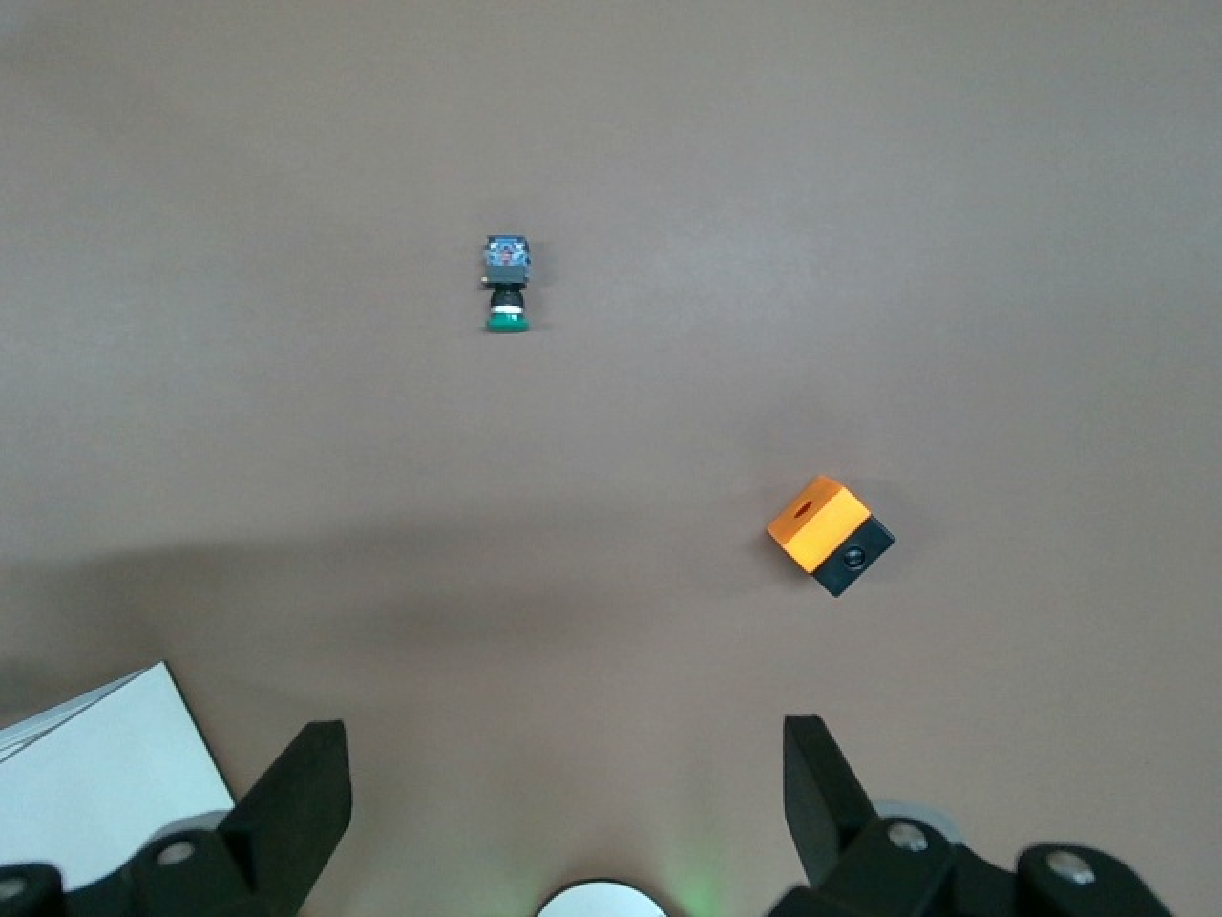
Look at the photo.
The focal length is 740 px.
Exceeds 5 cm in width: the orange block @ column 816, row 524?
yes
